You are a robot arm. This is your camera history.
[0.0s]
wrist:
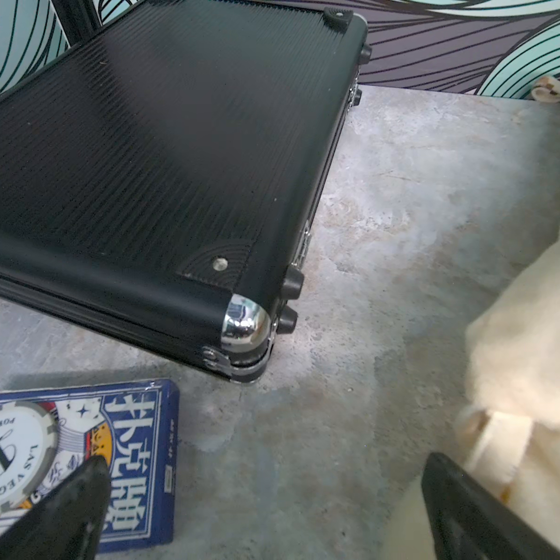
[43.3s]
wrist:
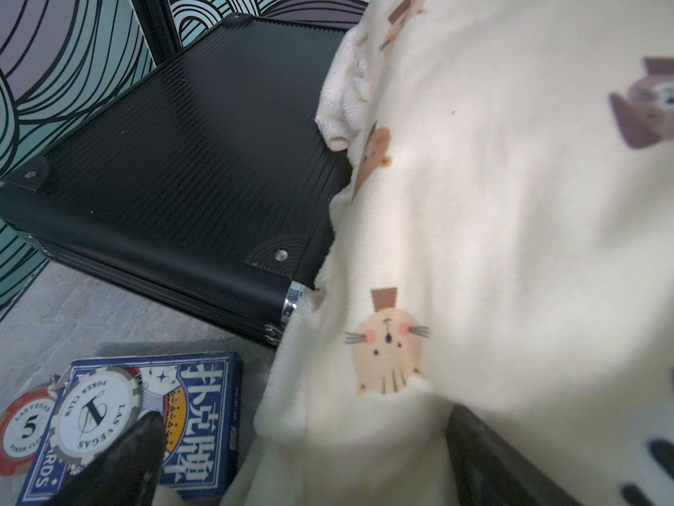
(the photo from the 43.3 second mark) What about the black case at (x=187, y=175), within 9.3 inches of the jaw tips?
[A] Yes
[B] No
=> [A] Yes
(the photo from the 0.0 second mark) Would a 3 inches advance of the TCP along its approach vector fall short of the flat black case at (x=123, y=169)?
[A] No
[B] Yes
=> [B] Yes
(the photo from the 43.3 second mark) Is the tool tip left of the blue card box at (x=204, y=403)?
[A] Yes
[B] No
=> [B] No
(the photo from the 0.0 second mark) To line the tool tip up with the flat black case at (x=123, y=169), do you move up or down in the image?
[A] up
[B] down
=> [A] up
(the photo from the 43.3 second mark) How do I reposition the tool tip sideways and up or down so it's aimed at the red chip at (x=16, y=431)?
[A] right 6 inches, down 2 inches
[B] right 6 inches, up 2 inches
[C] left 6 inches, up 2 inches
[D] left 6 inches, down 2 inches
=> [D] left 6 inches, down 2 inches
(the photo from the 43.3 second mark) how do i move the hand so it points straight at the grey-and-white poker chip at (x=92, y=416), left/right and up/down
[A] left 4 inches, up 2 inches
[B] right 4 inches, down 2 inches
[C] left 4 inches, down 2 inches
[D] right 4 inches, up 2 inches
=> [C] left 4 inches, down 2 inches
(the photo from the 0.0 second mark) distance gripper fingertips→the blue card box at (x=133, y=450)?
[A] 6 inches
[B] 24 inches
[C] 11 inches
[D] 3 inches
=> [D] 3 inches
